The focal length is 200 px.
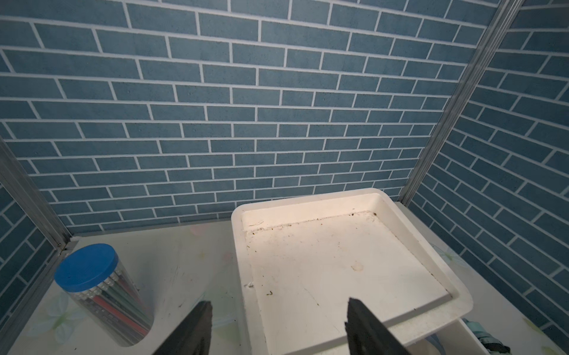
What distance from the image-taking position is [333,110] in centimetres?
55.5

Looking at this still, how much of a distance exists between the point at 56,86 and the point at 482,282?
3.671ft

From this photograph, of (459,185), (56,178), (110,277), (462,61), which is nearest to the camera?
(110,277)

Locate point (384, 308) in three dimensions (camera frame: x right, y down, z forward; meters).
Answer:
(0.120, 0.126, 0.225)

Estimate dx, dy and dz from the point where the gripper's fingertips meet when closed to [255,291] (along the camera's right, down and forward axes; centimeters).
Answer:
(-2.4, 5.1, 11.9)

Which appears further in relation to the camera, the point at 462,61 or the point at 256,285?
the point at 462,61

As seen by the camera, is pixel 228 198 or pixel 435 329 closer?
pixel 435 329

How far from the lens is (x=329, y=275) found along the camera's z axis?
253 mm

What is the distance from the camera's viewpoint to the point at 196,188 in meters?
0.593

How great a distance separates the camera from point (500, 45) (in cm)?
52.6

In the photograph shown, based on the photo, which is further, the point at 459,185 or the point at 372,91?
the point at 459,185

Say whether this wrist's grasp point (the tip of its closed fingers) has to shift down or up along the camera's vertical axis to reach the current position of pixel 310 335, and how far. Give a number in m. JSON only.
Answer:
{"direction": "down", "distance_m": 0.086}

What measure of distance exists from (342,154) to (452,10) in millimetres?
405

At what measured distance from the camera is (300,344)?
0.632 feet

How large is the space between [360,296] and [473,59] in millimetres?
731

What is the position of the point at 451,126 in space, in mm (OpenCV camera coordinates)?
(566, -195, 648)

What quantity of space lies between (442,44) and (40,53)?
0.886 m

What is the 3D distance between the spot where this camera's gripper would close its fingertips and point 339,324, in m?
0.155

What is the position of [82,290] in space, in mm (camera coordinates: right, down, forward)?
(-266, 127, 270)

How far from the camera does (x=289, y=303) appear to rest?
22.1 cm

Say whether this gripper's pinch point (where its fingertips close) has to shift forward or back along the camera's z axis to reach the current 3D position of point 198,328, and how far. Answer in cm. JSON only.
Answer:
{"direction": "back", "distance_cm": 1.8}

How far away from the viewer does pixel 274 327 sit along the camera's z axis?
0.202 meters

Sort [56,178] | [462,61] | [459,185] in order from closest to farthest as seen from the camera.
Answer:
[56,178] < [462,61] < [459,185]

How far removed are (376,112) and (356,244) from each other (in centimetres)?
45.2

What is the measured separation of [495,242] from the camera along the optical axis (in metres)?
0.562

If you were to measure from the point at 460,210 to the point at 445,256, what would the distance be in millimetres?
149

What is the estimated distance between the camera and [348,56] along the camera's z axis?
48.6 cm
